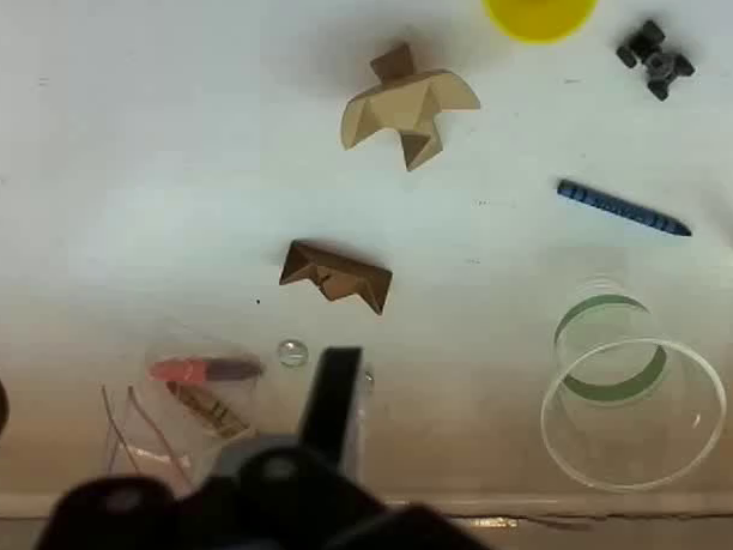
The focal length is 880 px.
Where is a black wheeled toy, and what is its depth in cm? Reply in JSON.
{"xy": [658, 60], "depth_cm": 47.1}
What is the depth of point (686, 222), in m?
0.520
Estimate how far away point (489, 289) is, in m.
0.538
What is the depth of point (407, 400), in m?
0.575
